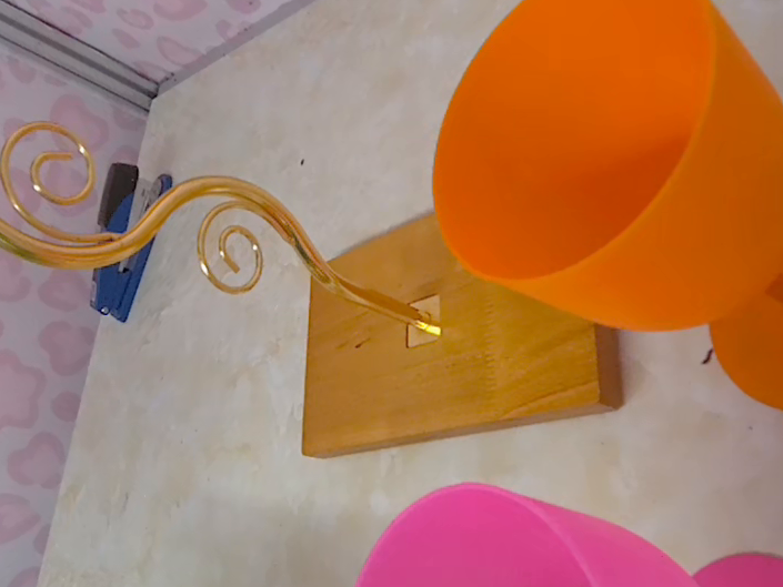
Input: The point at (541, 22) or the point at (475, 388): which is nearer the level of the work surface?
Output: point at (475, 388)
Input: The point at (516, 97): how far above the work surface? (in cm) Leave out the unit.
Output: 14.7
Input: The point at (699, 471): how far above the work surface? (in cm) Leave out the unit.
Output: 0.0
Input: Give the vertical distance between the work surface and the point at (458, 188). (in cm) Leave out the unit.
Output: 15.8
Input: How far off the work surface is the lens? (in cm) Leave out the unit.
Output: 30.5
